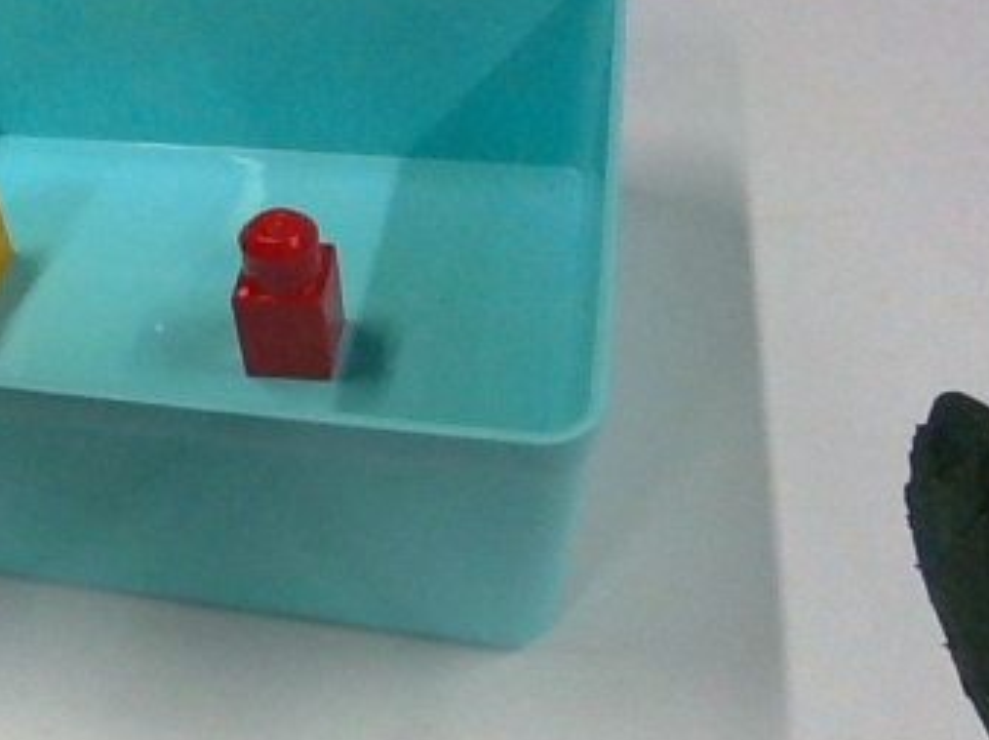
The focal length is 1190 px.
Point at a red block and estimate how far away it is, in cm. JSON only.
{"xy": [291, 305], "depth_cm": 38.7}
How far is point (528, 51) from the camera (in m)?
0.457
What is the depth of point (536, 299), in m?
0.431
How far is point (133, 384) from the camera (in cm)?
41.8
